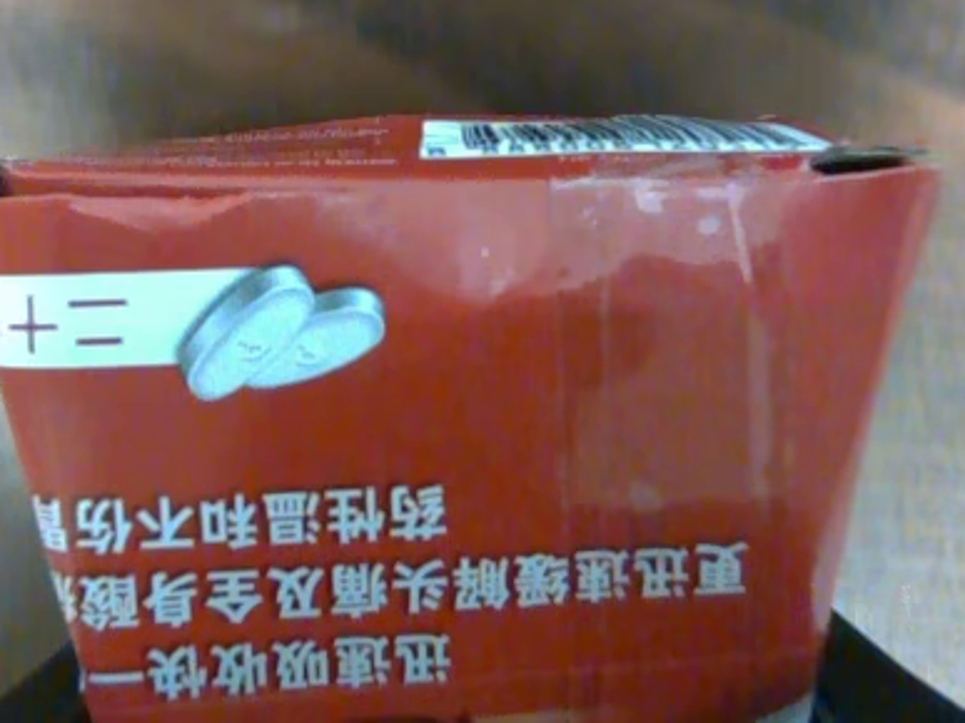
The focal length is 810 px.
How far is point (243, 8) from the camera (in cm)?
8.4
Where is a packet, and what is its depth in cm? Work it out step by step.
Location: (440, 365)
Edges: (12, 419), (867, 416)
Size in pixels = √((867 − 12)² + (419 − 416)²) = 855 px
True size ≈ 6.1 cm
Distance = focal length × true size / size in pixels = 810 × 6.1 / 855 = 5.8 cm
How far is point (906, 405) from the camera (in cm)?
9.5
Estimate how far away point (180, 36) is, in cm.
8.5
